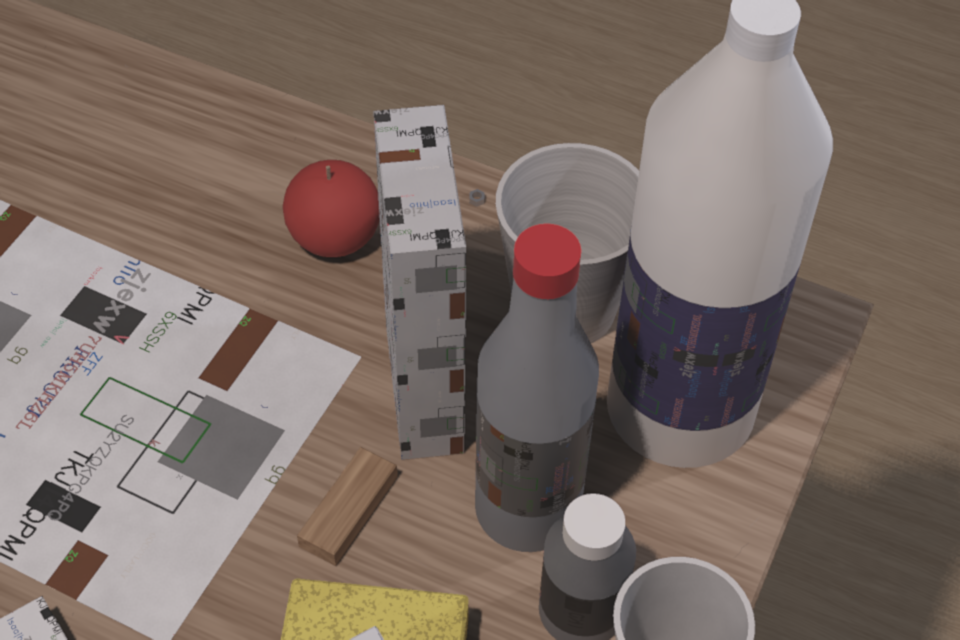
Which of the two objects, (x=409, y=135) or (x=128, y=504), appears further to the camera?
(x=128, y=504)

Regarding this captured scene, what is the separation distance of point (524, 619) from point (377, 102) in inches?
62.10

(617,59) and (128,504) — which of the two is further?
(617,59)

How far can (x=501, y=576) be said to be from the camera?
861 millimetres

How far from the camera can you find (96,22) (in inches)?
95.62

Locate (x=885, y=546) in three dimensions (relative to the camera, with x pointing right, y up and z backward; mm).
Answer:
(493, -276, -1913)

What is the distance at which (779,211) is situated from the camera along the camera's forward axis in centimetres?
72.3

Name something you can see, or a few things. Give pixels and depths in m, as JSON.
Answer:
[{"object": "block", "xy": [347, 506], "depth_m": 0.868}, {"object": "box", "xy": [422, 278], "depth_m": 0.768}]

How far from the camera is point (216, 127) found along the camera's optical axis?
1054 millimetres

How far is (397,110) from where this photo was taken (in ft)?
2.63

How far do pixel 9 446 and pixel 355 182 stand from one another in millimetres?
256

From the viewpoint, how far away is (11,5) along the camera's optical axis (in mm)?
1121

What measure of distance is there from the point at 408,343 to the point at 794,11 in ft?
0.86

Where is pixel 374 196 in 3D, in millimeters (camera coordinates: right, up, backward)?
(-65, 76, -966)

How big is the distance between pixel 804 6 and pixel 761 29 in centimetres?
187.9

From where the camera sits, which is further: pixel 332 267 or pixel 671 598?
pixel 332 267

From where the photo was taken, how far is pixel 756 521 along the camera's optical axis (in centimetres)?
88.4

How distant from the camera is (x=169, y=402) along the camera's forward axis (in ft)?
3.03
